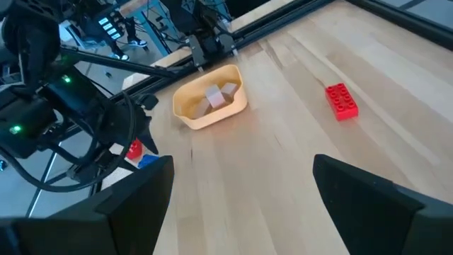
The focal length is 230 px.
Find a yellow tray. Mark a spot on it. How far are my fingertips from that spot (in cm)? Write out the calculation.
Where the fingertips would meet: pixel (247, 165), depth ≈ 10.9 cm
Yellow tray: pixel (189, 94), depth ≈ 52.4 cm
Ahead = object depth - fingertip depth = 52.4 - 10.9 = 41.5 cm
Right of the fingertips ≈ -9.3 cm
Down from the fingertips ≈ -9.0 cm
Straight-line distance = √(ahead² + right² + down²) = √(41.5² + (-9.3)² + (-9.0)²) = 43.5 cm
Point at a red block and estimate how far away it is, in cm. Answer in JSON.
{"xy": [342, 103], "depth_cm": 37.0}
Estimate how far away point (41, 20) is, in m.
0.27
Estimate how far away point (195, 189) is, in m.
0.40
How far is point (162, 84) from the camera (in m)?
0.66
